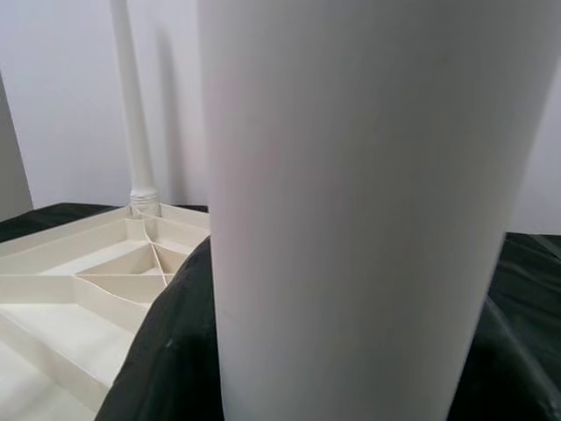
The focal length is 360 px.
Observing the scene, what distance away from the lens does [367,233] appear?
50 mm

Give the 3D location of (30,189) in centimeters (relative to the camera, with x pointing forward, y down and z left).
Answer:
(77.9, -3.7, 55.3)

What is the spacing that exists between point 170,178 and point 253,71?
65.4cm

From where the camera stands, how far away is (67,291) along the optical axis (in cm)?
36.6

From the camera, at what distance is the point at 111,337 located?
1.060ft

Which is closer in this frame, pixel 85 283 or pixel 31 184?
pixel 85 283

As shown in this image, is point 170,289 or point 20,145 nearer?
point 170,289

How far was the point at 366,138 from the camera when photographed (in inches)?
1.82

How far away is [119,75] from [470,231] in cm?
59.1

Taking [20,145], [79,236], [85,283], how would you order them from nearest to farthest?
[85,283] < [79,236] < [20,145]

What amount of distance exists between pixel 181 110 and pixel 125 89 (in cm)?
10.7

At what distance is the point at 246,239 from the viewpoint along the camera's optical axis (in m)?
0.06

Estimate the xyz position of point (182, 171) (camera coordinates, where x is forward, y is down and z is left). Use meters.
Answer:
(0.658, -0.065, 0.182)

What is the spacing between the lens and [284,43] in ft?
0.15

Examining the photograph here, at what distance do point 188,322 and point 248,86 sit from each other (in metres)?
0.04

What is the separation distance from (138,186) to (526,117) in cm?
61.1

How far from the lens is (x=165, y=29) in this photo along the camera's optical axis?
0.60m

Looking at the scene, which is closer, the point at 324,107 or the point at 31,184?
the point at 324,107

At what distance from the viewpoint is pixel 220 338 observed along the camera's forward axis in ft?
0.20

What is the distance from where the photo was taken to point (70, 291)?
365 mm

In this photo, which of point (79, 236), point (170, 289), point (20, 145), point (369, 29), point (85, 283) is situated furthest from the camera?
point (20, 145)

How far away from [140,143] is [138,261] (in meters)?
0.24

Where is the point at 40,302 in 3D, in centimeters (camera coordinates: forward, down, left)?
(37.0, 10.0, 25.2)
